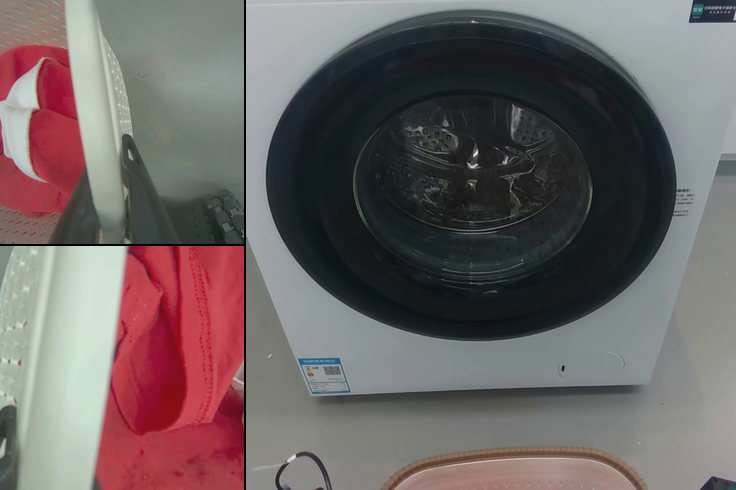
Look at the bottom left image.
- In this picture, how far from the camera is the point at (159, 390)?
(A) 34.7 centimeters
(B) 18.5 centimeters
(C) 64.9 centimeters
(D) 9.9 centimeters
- (B) 18.5 centimeters
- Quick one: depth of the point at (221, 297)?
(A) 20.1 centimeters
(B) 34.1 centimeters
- (A) 20.1 centimeters
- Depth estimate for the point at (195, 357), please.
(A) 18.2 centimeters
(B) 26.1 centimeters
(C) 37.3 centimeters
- (A) 18.2 centimeters
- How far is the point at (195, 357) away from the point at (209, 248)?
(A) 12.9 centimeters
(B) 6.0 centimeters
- (B) 6.0 centimeters
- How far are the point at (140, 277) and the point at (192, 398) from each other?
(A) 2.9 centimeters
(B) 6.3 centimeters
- (B) 6.3 centimeters
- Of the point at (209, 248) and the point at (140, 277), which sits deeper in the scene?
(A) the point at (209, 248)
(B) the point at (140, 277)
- (A) the point at (209, 248)
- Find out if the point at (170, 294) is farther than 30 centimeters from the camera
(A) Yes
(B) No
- (B) No
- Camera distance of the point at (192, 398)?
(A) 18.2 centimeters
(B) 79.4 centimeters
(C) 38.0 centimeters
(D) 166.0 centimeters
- (A) 18.2 centimeters
